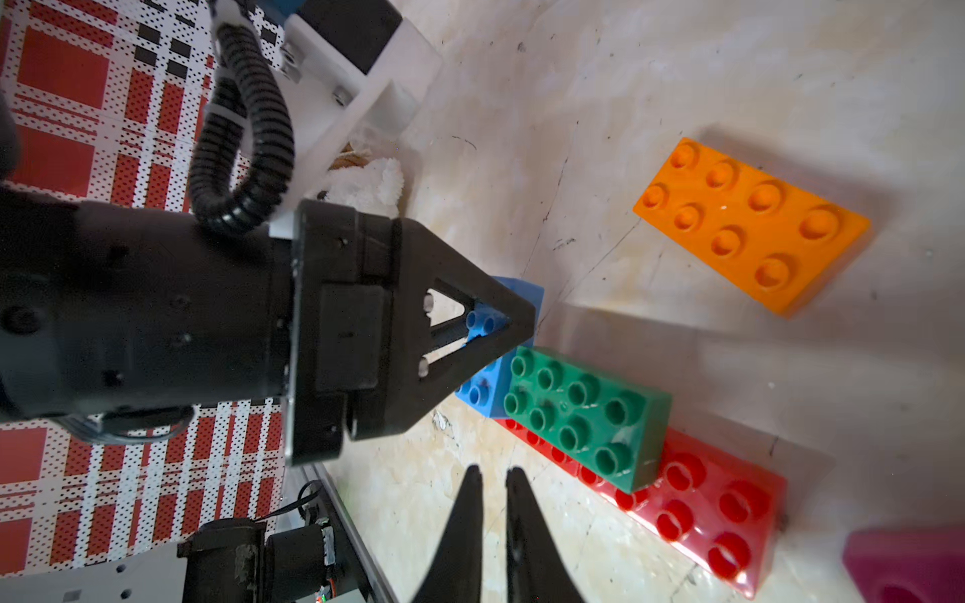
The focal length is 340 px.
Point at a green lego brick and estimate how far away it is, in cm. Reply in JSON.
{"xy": [601, 417], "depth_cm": 12.7}
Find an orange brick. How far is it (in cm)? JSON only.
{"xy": [779, 239], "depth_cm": 10.8}
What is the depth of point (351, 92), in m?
0.12
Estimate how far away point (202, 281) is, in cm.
9.2
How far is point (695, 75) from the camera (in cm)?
15.2
